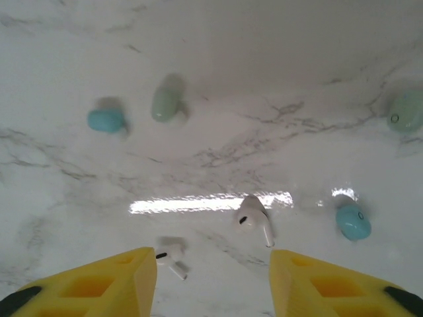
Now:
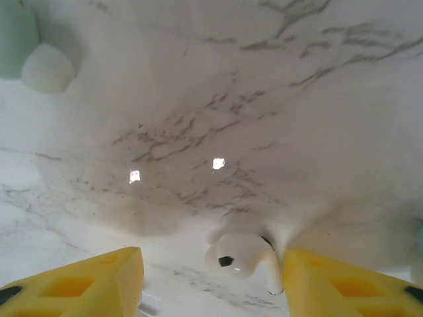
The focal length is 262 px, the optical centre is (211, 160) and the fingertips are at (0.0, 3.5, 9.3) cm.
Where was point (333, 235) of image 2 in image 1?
[298, 215]
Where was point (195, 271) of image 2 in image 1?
[221, 237]
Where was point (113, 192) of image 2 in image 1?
[185, 183]
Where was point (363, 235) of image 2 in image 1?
[313, 215]
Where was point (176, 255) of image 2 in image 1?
[211, 225]
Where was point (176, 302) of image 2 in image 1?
[204, 261]
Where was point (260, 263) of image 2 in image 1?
[260, 225]
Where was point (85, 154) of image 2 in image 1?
[176, 161]
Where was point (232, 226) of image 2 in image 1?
[246, 205]
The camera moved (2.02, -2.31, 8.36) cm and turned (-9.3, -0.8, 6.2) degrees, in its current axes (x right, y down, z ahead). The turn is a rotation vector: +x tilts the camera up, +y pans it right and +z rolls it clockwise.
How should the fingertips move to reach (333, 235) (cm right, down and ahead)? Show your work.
Same point in image 1: (298, 215)
Lens distortion: small
Corrected for the turn = (298, 215) rotated by (9.3, 0.8, -6.2) degrees = (304, 162)
Disparity in y = 162 - 235 = -73 px
Pixels from centre = 162 - 160 = 2 px
Depth = (focal length * move down - pixels from centre * move ahead) / disparity = (262 * (-2.31) - 2 * 8.36) / (-73) = (-605.22 - 16.72) / (-73) = -621.94 / (-73) = 8.5 cm
Right of the camera = (x - centre x) * depth / focal length = (333 - 211) * 8.5 / 262 = 4.0 cm
Down from the camera = (y - centre y) * depth / focal length = (235 - 160) * 8.5 / 262 = 2.4 cm
Offset = (right, down, depth) - fingertips = (4.0, 2.4, 8.5) - (0.0, 3.5, 9.3) = (4.0, -1.1, -0.8) cm
Between the fingers? maybe
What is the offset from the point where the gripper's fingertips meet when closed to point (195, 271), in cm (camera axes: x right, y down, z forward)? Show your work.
Same point in image 1: (221, 237)
Lens distortion: small
Corrected for the turn = (221, 237) rotated by (9.3, 0.8, -6.2) degrees = (230, 191)
Disparity in y = 191 - 271 = -80 px
Pixels from centre = 191 - 160 = 31 px
Depth = (focal length * move down - pixels from centre * move ahead) / disparity = (262 * (-2.31) - 31 * 8.36) / (-80) = (-605.22 - 259.16) / (-80) = -864.38 / (-80) = 10.8 cm
Right of the camera = (x - centre x) * depth / focal length = (195 - 211) * 10.8 / 262 = -0.7 cm
Down from the camera = (y - centre y) * depth / focal length = (271 - 160) * 10.8 / 262 = 4.6 cm
Offset = (right, down, depth) - fingertips = (-0.7, 4.6, 10.8) - (0.0, 3.5, 9.3) = (-0.7, 1.1, 1.5) cm
Between the fingers? maybe
